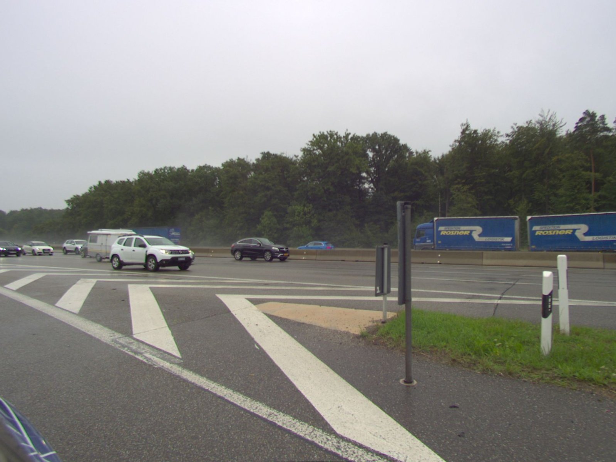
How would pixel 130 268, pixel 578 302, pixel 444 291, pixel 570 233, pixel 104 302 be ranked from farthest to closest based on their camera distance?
pixel 570 233, pixel 130 268, pixel 444 291, pixel 104 302, pixel 578 302

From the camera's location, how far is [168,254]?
1766 cm

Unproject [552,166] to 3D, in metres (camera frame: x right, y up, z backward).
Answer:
(47.83, 12.24, -73.37)

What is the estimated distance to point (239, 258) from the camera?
95.7ft

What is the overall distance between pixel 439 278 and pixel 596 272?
12590 mm

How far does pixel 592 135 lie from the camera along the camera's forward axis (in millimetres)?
75178

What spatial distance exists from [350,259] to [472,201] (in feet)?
172

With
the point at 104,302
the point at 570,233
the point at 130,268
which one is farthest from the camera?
the point at 570,233

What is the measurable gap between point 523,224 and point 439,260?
15.8 meters

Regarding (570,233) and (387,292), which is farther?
(570,233)

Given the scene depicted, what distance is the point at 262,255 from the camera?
28.0 meters

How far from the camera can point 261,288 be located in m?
10.4

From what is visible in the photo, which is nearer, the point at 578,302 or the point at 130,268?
the point at 578,302

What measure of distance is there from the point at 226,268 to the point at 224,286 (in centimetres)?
870

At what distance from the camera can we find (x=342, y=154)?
76992mm

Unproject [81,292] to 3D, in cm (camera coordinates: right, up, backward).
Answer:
(-577, -153, -1004)

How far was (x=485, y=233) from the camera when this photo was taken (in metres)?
36.7

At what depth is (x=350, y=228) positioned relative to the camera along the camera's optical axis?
7648 centimetres

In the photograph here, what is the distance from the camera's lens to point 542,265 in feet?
69.5

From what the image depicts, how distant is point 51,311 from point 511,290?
34.1 ft

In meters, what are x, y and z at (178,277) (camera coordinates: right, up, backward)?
(-4.72, -1.65, -14.28)

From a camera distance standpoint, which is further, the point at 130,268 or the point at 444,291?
the point at 130,268

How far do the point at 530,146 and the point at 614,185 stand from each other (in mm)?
18888
